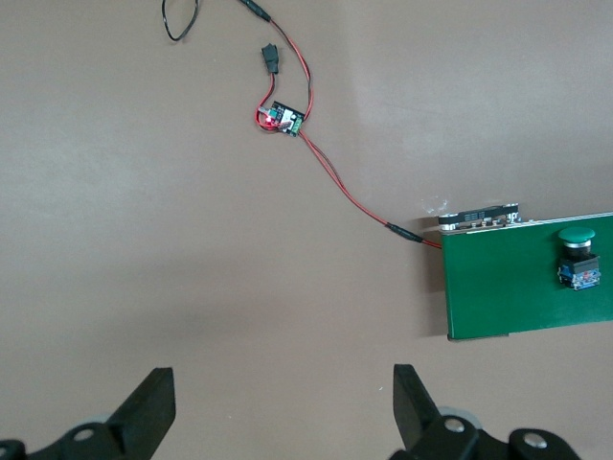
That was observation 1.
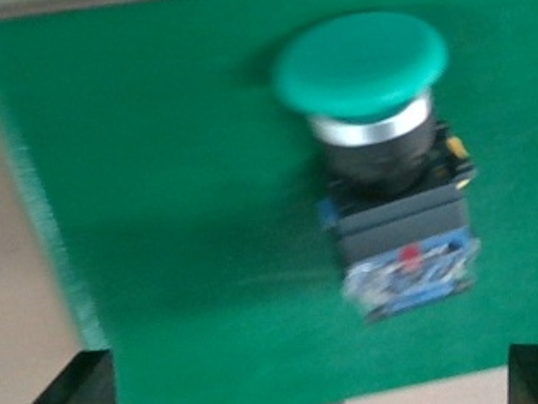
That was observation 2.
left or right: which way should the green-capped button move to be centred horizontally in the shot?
left

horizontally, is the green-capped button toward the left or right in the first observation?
right

